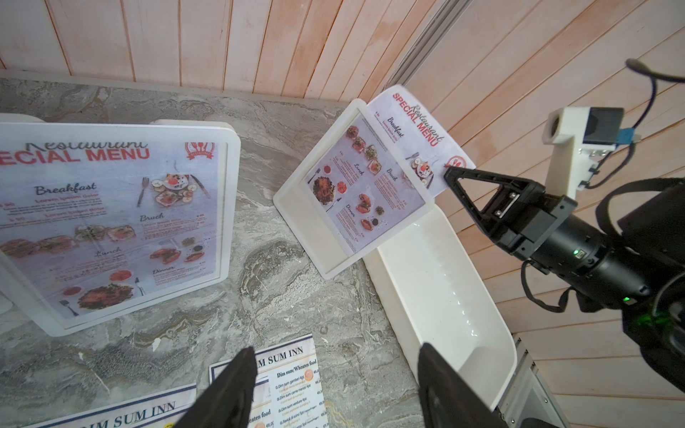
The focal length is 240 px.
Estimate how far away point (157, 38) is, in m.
0.375
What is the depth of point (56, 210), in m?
0.159
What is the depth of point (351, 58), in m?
0.583
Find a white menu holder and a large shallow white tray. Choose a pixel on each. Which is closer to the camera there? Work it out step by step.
White menu holder: at (297, 209), depth ≈ 39.4 cm
Large shallow white tray: at (445, 296), depth ≈ 53.6 cm
Compare the depths: 39.4 < 53.6
Answer: white menu holder
